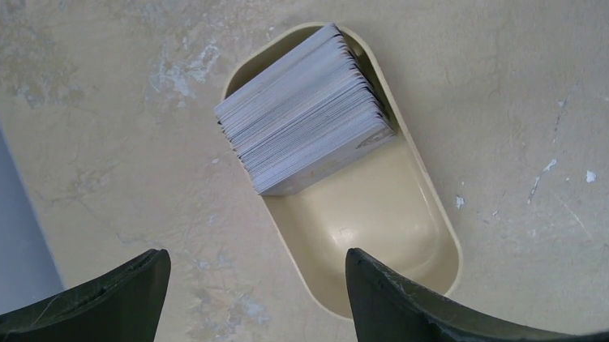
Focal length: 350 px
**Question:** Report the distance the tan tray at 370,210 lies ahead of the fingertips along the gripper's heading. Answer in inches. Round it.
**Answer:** 3 in

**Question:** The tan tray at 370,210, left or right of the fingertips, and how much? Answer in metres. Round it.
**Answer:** right 0.08 m

